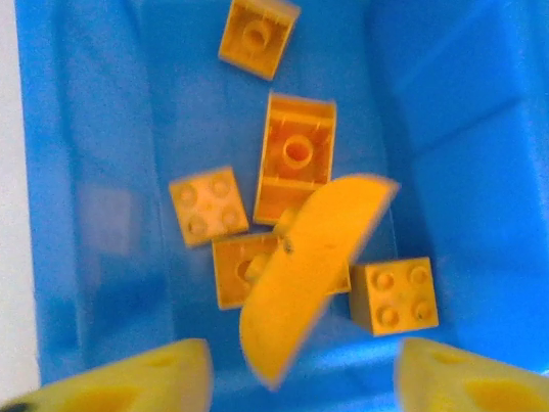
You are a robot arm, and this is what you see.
Query: Does the curved orange lego at (332, 226) miss out on being the less distant of it and the yellow brick at (262, 18) from the lens?
Result: no
Query: If this photo were flipped upside down, would the yellow brick at (262, 18) appear below the curved orange lego at (332, 226)?
Result: yes
